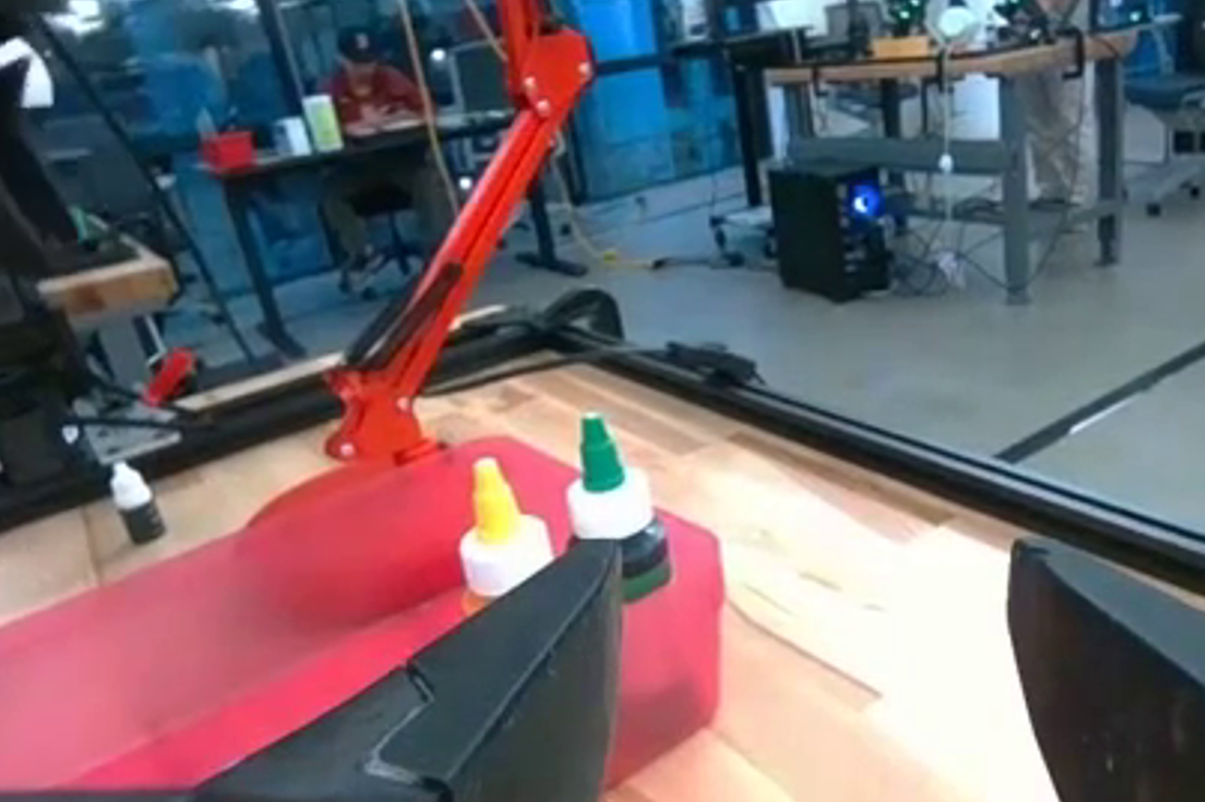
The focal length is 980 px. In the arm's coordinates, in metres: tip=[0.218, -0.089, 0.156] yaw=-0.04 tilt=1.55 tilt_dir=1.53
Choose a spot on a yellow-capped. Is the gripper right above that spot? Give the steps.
Yellow-capped: at (494, 528)
Spot straight below the gripper: below the picture
Gap right in the picture ≈ -0.099 m
Gap up in the picture ≈ 0.172 m
Picture right, in the arm's axes = (cos(yaw), sin(yaw)) = (cos(-0.04), sin(-0.04)) = (0.999, -0.040)
Picture up, in the arm's axes = (-sin(yaw), cos(yaw)) = (0.040, 0.999)
Move = gap right × picture right + gap up × picture up = -0.099 × (0.999, -0.040) + 0.172 × (0.040, 0.999) = (-0.092, 0.176) m
Target = tip + move = (0.218, -0.089) + (-0.092, 0.176) = (0.126, 0.087) m
Length of the move = √((-0.092)² + 0.176²) = 0.199 m
Lined up (within 0.02 m)? 0.199 ≥ 0.02, so no
